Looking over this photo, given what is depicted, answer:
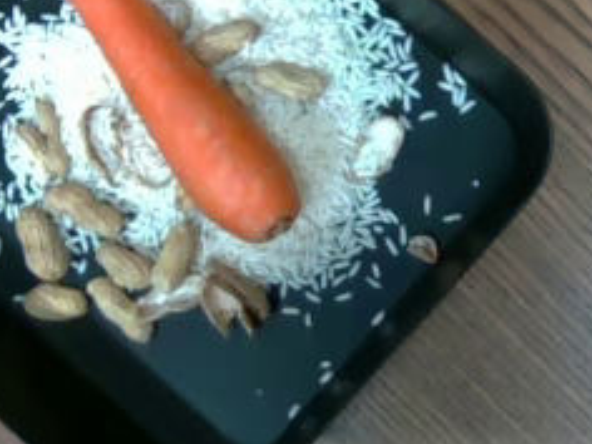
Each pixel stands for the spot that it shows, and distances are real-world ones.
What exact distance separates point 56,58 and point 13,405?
0.12m

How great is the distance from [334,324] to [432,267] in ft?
0.13

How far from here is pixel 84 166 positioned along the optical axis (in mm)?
293

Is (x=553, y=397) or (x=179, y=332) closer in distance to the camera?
(x=553, y=397)

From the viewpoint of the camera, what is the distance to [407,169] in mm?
267

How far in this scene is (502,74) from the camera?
0.842 ft

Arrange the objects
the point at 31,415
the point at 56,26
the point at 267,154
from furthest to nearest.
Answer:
1. the point at 56,26
2. the point at 31,415
3. the point at 267,154

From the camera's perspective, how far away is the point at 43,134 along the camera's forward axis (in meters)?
0.30

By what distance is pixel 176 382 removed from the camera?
29.3 cm

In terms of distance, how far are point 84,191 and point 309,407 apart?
0.11 m

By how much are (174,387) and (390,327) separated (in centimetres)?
8.0

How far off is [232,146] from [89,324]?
95mm

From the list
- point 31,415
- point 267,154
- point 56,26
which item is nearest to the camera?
point 267,154

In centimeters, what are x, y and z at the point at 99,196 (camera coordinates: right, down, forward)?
(-6.5, -0.8, 29.2)

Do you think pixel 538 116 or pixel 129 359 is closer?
pixel 538 116

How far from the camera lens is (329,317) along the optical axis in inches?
10.89

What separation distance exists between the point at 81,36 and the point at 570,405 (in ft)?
0.68

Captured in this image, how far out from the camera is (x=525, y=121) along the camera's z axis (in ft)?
0.85

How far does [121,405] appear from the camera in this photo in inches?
11.75

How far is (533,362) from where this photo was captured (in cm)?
26.3

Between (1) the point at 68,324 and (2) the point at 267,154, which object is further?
(1) the point at 68,324

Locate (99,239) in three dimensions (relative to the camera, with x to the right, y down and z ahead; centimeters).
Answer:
(-6.6, 0.6, 29.3)

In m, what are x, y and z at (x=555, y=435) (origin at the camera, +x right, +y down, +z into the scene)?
(0.087, 0.072, 0.262)
